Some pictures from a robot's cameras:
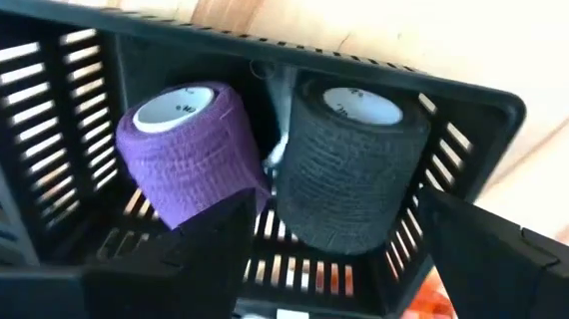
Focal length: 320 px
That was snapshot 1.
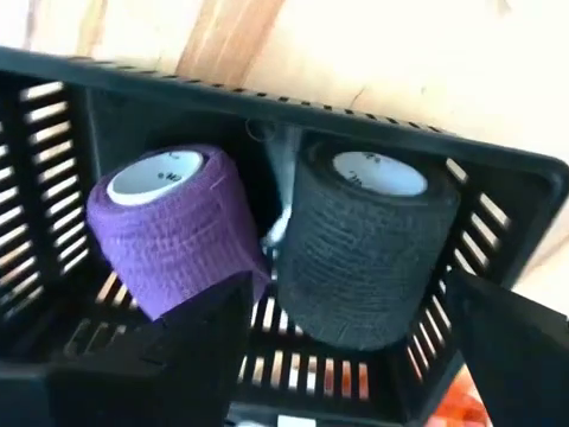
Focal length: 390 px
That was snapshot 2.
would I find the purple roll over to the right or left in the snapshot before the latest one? left
